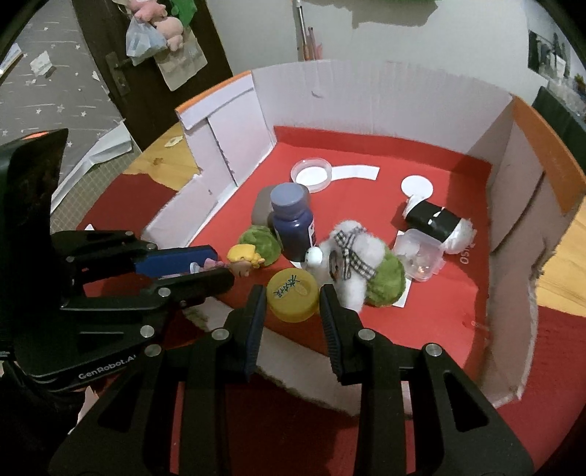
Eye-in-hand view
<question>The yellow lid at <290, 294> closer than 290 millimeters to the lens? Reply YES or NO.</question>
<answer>YES</answer>
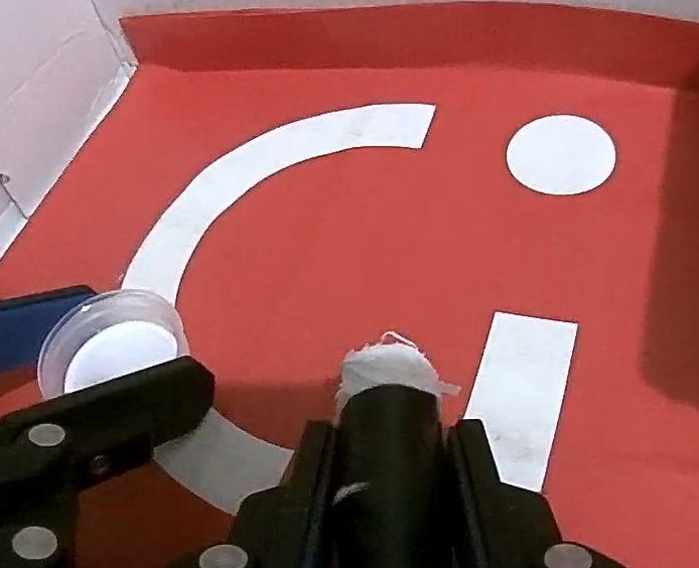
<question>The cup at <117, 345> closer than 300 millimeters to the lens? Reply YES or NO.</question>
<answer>YES</answer>
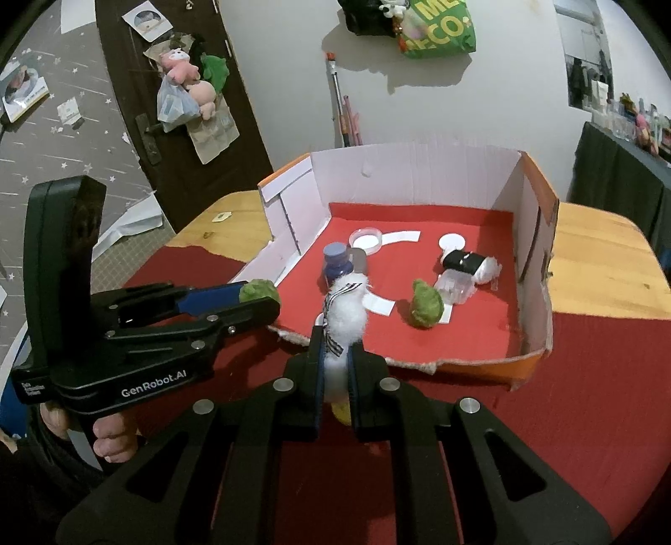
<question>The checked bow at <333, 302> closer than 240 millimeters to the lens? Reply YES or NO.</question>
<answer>YES</answer>
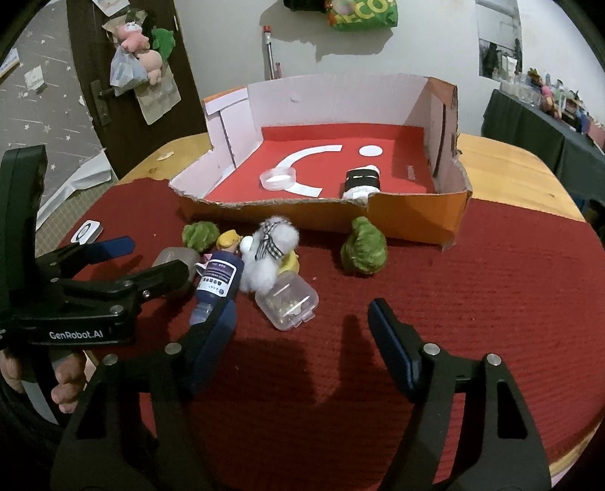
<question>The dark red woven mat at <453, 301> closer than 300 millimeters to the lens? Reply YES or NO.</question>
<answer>YES</answer>
